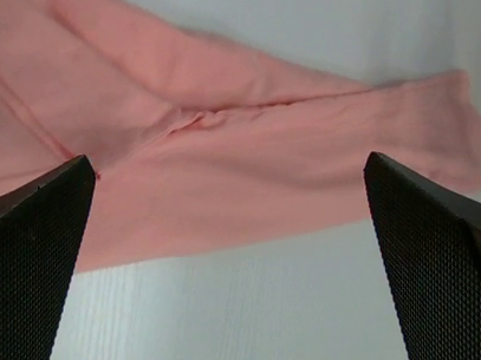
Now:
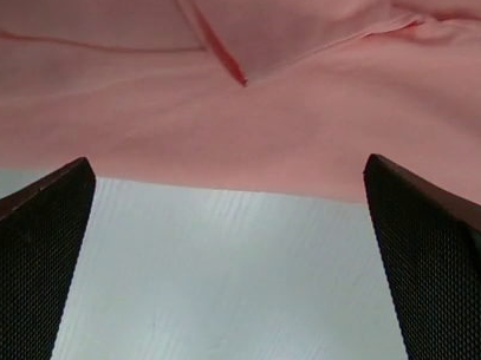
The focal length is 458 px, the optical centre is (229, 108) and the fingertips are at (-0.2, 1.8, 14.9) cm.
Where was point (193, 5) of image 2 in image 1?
[51, 137]
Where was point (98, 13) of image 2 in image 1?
out of view
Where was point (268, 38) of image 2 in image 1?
[107, 147]
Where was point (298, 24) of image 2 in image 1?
[124, 134]
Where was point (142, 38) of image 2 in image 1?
[16, 168]
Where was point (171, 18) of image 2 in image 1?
[36, 149]
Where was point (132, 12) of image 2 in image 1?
[7, 151]
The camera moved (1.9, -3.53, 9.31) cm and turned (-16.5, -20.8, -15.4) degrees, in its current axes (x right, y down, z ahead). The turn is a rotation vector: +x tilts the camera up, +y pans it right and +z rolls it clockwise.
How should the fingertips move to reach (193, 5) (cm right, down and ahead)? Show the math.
Match in image 1: (51, 137)
Lens distortion: small
With the camera's turn undone = (51, 137) rotated by (16.5, 20.8, 15.4) degrees = (238, -19)
Parallax in x = 238 - 193 = 45 px
Pixels from centre = 238 - 229 = 9 px
Depth = (focal length * move right - pixels from centre * move ahead) / parallax = (458 * 1.9 - 9 * 9.31) / 45 = (870.2 - 83.79) / 45 = 786.41 / 45 = 17.5 cm
Right of the camera = (x - centre x) * depth / focal length = (193 - 229) * 17.5 / 458 = -1.4 cm
Down from the camera = (y - centre y) * depth / focal length = (5 - 108) * 17.5 / 458 = -3.9 cm
Offset = (right, down, depth) - fingertips = (-1.4, -3.9, 17.5) - (-0.2, 1.8, 14.9) = (-1.2, -5.7, 2.6) cm
Is that point where the fingertips would close? no
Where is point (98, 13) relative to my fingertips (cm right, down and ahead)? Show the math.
Match in image 1: out of view, so can't triangulate
Depth by eye ≈ 17.6 cm
Right of the camera = (x - centre x) * depth / focal length = (98 - 229) * 17.6 / 458 = -5.0 cm
Down from the camera = (y - centre y) * depth / focal length = (13 - 108) * 17.6 / 458 = -3.7 cm
Offset = (right, down, depth) - fingertips = (-5.0, -3.7, 17.6) - (-0.2, 1.8, 14.9) = (-4.8, -5.5, 2.7) cm
Is that point where the fingertips would close? no
